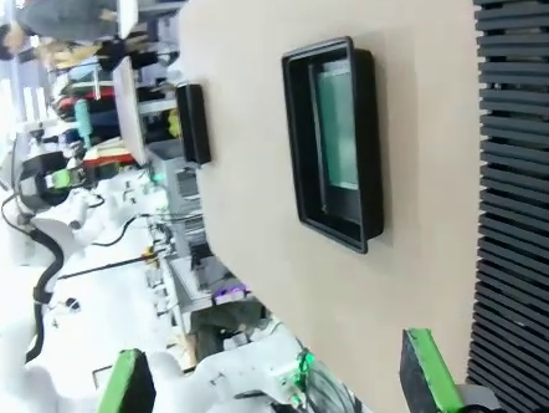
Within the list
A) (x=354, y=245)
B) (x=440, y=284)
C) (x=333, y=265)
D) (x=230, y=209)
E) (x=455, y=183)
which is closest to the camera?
(x=455, y=183)

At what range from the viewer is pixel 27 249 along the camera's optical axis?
2.371 ft

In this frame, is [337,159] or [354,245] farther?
[337,159]

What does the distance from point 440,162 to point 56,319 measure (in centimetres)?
298.8

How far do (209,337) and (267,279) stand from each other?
2602 mm

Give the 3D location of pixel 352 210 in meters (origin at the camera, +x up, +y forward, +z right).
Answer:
(-0.004, 0.459, 0.080)

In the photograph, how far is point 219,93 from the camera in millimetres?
811

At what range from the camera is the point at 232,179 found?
827 mm

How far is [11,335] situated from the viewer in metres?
0.727

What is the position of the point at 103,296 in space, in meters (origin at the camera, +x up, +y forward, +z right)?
(-0.576, 2.767, -1.122)

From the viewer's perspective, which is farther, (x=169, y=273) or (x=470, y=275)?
(x=169, y=273)

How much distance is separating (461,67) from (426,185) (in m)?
0.101

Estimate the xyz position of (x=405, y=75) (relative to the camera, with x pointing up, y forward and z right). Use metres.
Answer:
(0.106, 0.341, 0.104)

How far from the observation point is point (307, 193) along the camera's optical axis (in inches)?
19.88

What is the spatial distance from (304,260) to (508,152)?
1.263ft

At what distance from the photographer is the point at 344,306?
51.7 cm

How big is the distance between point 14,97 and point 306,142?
6.554m

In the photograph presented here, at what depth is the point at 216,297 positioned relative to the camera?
2.946 m

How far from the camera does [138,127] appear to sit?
2.461 m

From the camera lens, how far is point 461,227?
316 millimetres

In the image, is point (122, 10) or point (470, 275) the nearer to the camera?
point (470, 275)

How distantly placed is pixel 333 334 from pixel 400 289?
0.184 meters

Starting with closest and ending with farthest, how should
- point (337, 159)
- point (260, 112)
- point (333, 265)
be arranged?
1. point (337, 159)
2. point (333, 265)
3. point (260, 112)
